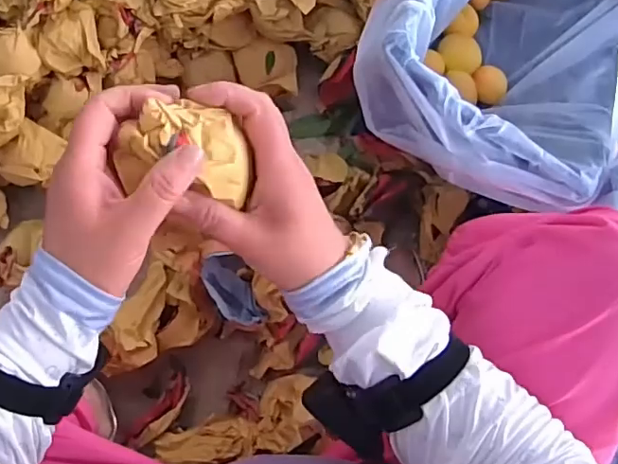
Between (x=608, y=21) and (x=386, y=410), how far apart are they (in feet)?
2.378

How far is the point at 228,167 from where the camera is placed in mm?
322

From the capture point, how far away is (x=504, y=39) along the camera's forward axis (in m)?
0.887

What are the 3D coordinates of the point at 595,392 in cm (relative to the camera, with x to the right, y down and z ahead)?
(21.1, 11.3, 37.1)

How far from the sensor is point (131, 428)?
0.705 metres

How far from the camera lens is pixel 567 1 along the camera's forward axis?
86.2 cm

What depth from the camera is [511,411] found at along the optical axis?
1.142 ft

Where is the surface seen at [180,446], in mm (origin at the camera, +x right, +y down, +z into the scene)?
(-154, 275, 694)

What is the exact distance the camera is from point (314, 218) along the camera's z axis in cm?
34.7

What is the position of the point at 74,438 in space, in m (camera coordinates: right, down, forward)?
(-0.189, 0.176, 0.437)

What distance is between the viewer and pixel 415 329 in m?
0.353

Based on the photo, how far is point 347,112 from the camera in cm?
85.8

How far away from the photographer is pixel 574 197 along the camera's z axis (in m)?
0.619
